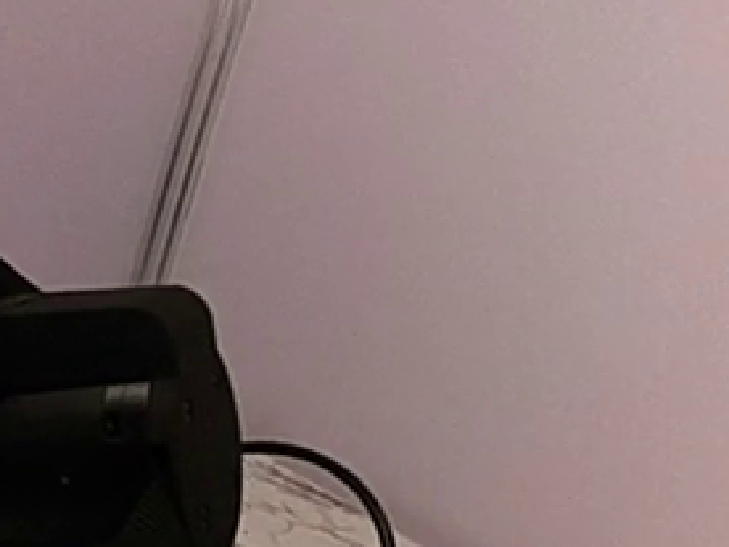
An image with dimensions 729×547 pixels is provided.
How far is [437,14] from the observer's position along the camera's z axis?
0.877 m

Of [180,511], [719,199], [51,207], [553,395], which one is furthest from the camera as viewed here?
[51,207]

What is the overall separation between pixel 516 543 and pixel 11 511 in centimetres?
64.9

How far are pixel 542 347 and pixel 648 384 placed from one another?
0.333ft

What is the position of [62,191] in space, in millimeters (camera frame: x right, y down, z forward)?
(-312, -90, 913)

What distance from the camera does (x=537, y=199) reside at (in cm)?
80.9

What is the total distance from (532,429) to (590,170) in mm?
233

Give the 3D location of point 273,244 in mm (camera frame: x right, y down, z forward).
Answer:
(-96, -31, 960)

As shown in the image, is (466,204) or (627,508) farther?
(466,204)

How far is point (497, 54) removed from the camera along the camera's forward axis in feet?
2.759

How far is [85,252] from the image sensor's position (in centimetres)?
96.5

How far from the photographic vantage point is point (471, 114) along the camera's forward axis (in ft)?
2.787

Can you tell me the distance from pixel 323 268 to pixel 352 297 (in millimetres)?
47

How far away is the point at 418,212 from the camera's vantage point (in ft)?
2.853

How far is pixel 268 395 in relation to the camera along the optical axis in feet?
3.101

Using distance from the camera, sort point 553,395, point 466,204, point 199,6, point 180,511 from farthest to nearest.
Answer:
point 199,6, point 466,204, point 553,395, point 180,511

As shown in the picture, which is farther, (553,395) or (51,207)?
(51,207)

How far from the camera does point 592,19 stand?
79.2cm

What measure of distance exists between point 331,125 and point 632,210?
32.6cm

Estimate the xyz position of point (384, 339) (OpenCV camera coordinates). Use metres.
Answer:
(0.019, 0.064, 0.878)

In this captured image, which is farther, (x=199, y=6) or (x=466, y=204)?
(x=199, y=6)

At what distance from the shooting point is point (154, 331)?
0.674 feet

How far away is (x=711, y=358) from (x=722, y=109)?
0.207 m
